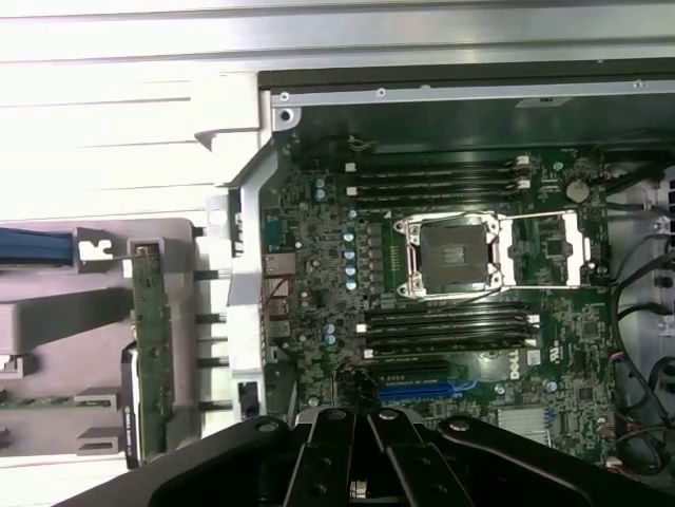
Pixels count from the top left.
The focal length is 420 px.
Query: If I'm looking through this camera, how far away is the spot at pixel <493, 295>?
[A] 36.3cm [B] 24.0cm
Result: A
Query: Which one is deeper in the image, the processor socket at <459, 255> or the gpu at <151, 349>?
[A] the processor socket [B] the gpu
Result: A
Query: Depth reading at the spot at pixel <220, 300>?
[A] 71.9cm [B] 37.8cm
Result: B
